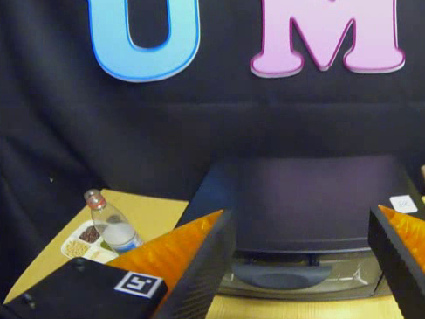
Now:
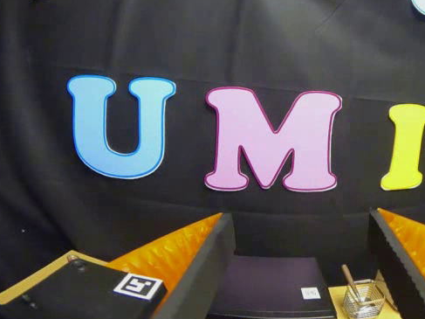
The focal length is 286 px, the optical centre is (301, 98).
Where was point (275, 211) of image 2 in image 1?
[335, 99]
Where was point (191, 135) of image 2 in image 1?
[231, 13]
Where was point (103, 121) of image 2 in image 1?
[125, 16]
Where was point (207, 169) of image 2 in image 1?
[253, 51]
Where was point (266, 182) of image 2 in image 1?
[324, 61]
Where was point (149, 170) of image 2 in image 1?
[184, 63]
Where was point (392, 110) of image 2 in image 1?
out of view
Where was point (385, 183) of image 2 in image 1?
out of view
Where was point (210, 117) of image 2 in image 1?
out of view
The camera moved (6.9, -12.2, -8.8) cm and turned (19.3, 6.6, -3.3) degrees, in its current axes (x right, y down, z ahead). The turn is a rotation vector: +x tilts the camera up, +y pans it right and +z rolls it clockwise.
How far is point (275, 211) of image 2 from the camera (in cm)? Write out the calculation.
In image 1: (335, 99)
Lens distortion: too large to triangulate
Depth by eye ≈ 70.2 cm
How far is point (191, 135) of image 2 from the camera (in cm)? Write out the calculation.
In image 1: (231, 13)
Lens distortion: too large to triangulate
Depth by eye ≈ 67.8 cm
